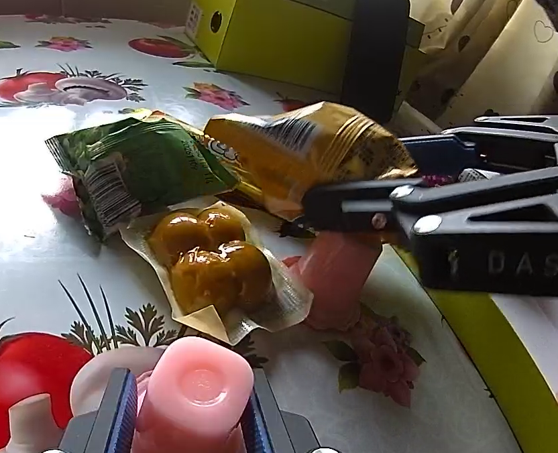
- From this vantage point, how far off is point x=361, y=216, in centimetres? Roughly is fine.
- ~15cm.
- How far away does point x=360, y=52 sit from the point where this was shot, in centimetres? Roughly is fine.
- ~42cm.
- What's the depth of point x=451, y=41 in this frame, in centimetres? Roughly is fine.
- ~67cm.
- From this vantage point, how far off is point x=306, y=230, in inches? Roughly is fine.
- ~9in.
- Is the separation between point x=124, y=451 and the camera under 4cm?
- No.
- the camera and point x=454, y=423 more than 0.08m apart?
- Yes.
